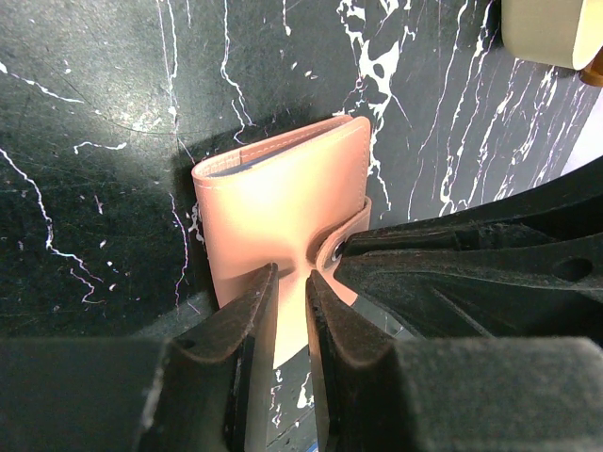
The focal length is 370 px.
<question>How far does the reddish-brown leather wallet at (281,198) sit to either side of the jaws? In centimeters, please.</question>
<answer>left by 0.3 centimeters</answer>
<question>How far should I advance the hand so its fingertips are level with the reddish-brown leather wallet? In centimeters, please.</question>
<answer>0.9 centimeters</answer>
